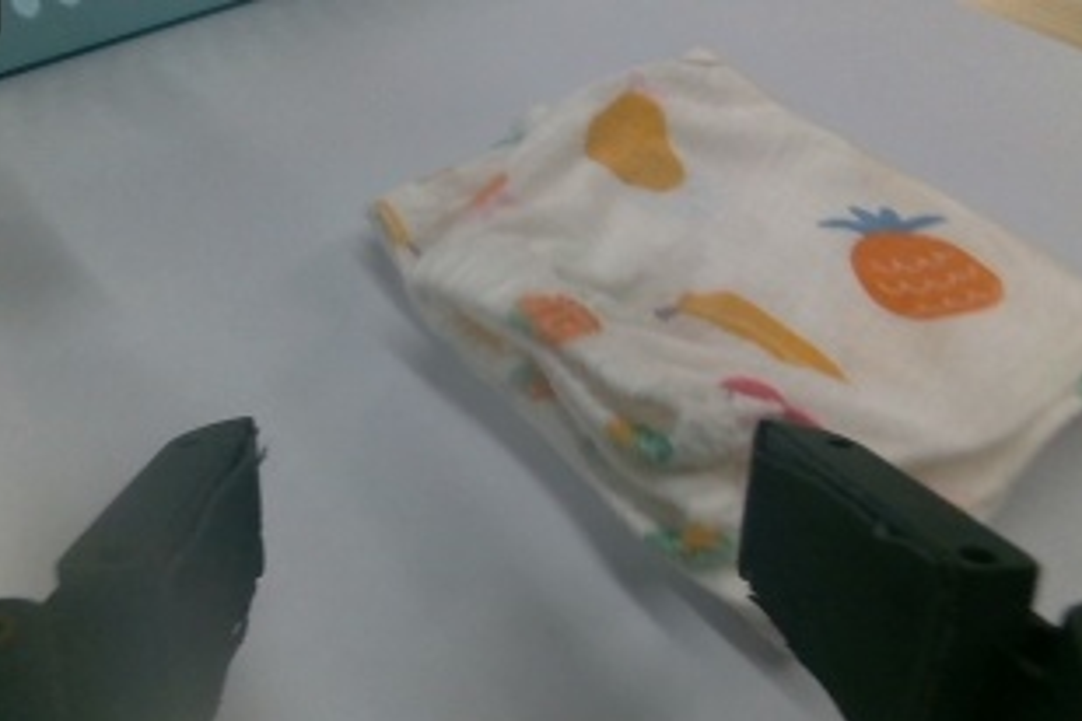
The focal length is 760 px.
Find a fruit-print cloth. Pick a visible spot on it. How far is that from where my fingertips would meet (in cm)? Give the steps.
Where the fingertips would meet: pixel (493, 463), depth ≈ 11.2 cm
Fruit-print cloth: pixel (677, 267), depth ≈ 18.5 cm
Forward = object depth - fingertip depth = 18.5 - 11.2 = 7.3 cm
Right of the fingertips ≈ 5.1 cm
Down from the fingertips ≈ -4.3 cm
Straight-line distance = sqrt(forward^2 + right^2 + down^2) = sqrt(7.3^2 + 5.1^2 + (-4.3)^2) = 9.9 cm
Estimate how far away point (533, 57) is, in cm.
27.6
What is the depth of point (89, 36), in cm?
28.5
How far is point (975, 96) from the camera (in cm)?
25.1
